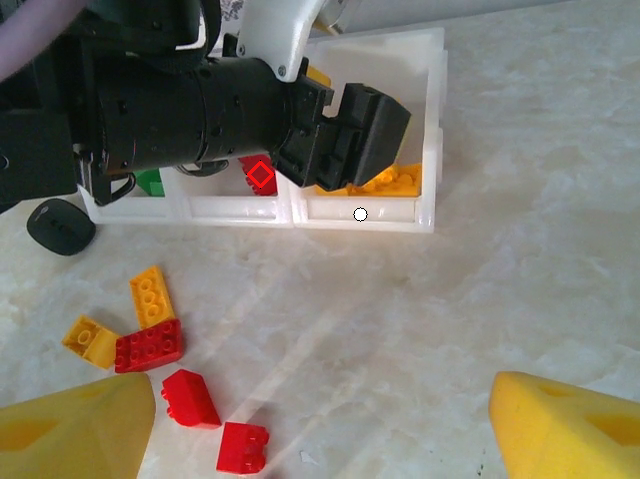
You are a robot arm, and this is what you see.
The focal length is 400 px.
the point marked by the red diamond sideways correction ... left by 58 millimeters
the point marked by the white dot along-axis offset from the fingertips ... 236 millimeters
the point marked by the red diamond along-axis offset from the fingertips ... 309 millimeters
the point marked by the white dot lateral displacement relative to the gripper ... right by 34 millimeters
